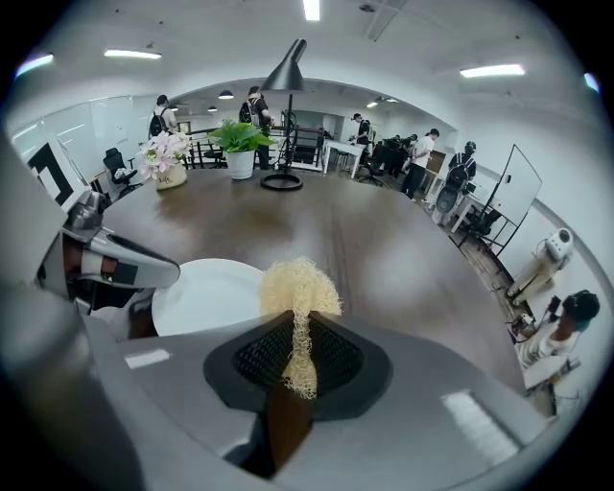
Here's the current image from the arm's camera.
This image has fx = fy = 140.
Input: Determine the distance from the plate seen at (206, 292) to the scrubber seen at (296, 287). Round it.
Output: 12 cm
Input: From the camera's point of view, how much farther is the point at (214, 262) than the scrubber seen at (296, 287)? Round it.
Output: 6 cm
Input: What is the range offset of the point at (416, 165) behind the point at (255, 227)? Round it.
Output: 213 cm
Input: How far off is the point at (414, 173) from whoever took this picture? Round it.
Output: 248 cm
